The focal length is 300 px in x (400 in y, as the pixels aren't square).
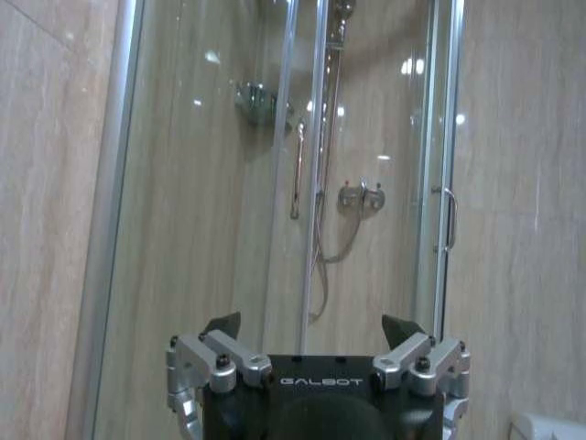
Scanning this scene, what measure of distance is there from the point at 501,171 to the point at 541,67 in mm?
351

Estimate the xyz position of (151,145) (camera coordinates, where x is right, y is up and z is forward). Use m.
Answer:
(-0.314, 0.133, 0.660)

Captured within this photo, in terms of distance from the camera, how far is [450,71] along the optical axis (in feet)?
2.91

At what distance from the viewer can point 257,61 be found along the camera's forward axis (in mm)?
1322

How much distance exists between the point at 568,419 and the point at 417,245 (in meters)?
0.70

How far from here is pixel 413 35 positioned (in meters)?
1.28

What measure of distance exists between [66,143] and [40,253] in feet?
0.48

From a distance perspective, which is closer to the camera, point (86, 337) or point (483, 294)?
point (86, 337)

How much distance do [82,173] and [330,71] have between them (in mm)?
982

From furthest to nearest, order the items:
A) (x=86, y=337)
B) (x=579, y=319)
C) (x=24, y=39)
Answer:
(x=579, y=319)
(x=86, y=337)
(x=24, y=39)

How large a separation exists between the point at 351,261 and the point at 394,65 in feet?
2.18

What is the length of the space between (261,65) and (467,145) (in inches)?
36.01

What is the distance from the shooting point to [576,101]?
1.15 metres

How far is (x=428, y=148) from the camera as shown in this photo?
117.2cm

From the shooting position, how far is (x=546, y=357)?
3.641 feet

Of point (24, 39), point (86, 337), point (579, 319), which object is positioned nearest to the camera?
point (24, 39)

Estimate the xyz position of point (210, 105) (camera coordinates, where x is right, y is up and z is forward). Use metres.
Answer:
(-0.198, 0.213, 0.709)

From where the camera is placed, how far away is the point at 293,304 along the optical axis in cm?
56.7

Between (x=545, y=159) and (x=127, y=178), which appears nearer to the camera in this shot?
(x=127, y=178)

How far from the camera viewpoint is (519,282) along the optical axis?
1.15m

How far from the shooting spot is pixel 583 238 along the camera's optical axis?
44.16 inches

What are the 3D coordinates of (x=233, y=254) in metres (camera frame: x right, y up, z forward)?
(-0.254, -0.094, 1.276)

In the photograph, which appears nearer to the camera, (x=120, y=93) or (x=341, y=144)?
(x=120, y=93)
